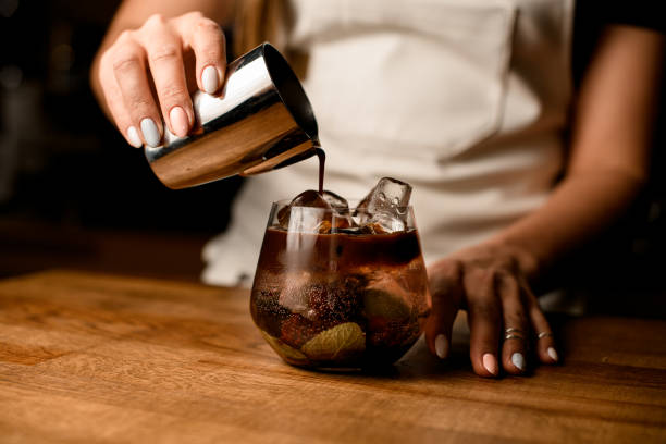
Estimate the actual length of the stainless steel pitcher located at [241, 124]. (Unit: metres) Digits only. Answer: 0.092
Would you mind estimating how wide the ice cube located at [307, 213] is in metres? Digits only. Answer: 0.028
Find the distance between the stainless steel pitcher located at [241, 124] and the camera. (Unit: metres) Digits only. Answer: 0.554
